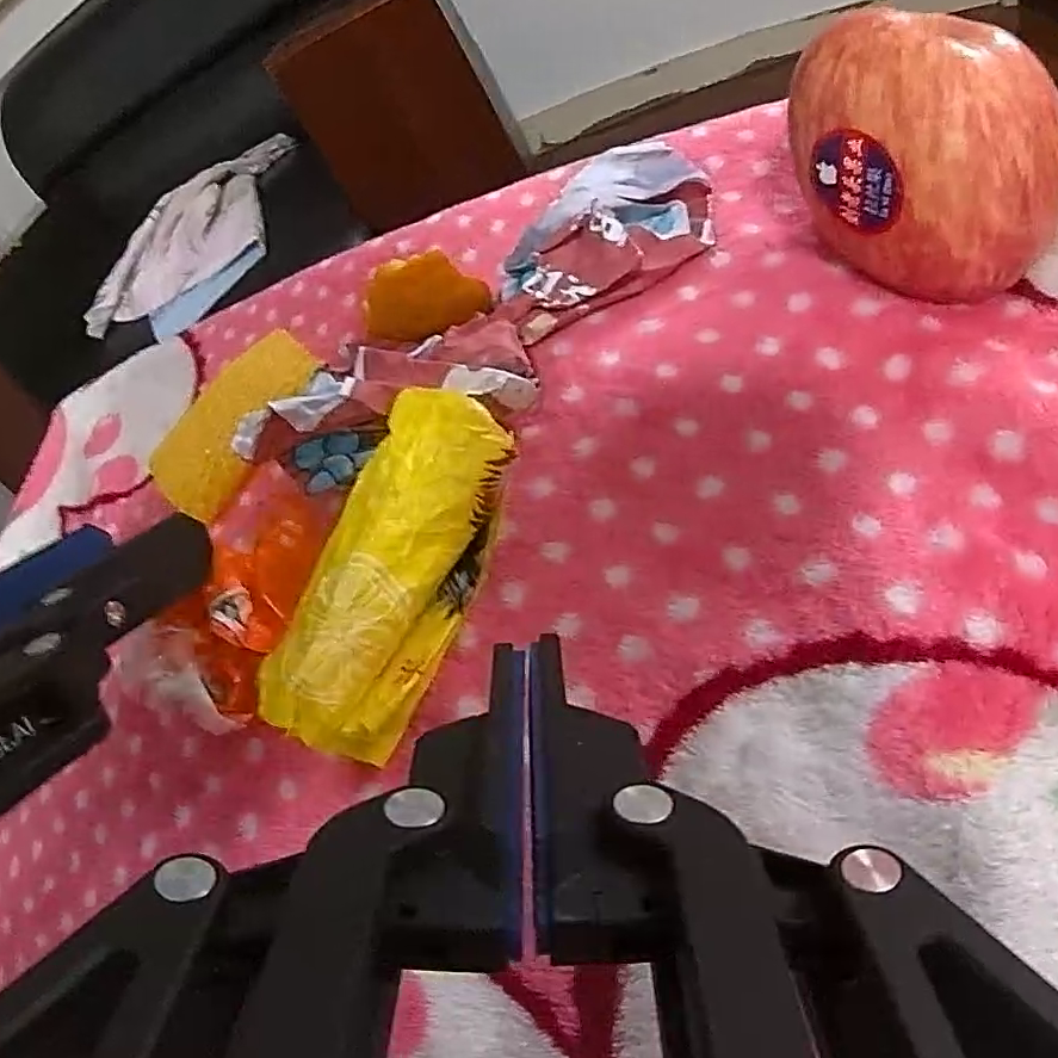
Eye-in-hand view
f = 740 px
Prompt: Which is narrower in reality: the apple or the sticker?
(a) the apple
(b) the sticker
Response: (b)

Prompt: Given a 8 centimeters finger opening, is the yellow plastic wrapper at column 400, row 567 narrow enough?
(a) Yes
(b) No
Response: (a)

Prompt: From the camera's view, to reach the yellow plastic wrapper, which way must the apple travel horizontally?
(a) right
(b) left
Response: (b)

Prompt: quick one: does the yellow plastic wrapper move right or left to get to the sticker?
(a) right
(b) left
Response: (a)

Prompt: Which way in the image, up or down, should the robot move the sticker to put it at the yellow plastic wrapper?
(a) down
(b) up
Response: (a)

